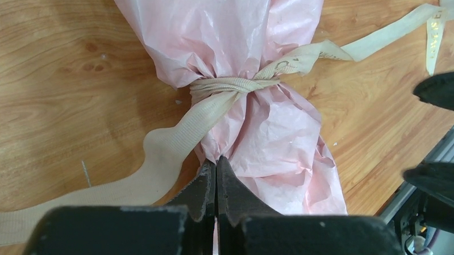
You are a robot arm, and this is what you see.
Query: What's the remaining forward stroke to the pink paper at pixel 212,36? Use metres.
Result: 0.026 metres
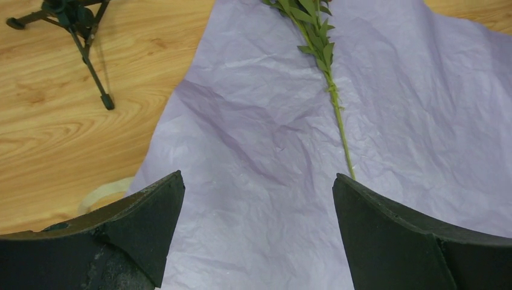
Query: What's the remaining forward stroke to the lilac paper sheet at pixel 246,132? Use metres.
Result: 0.151 metres
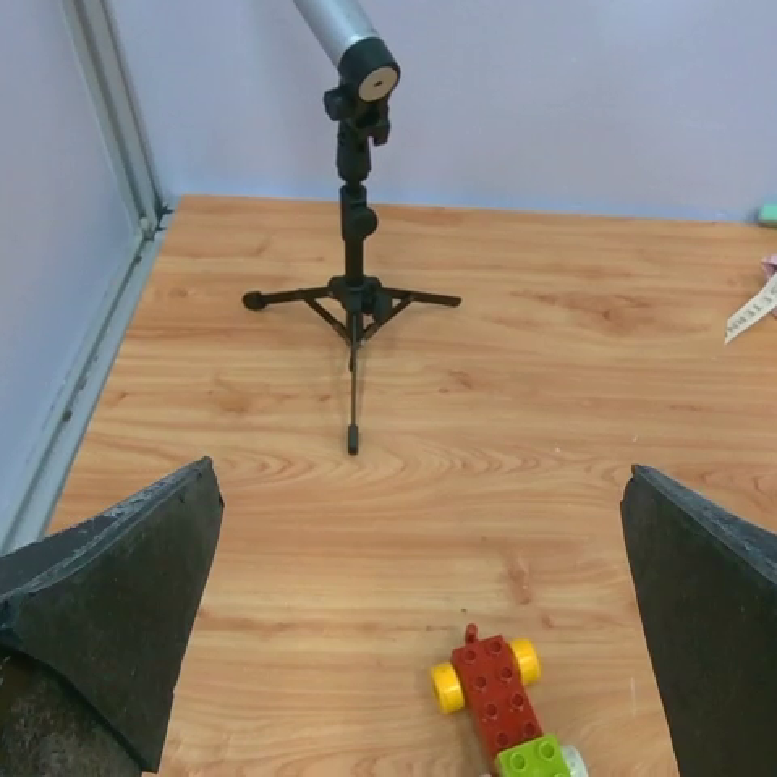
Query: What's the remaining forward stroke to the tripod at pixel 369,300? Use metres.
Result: 0.316 metres
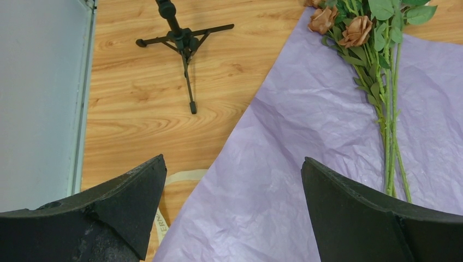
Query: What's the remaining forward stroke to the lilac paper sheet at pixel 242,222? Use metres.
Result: 0.023 metres
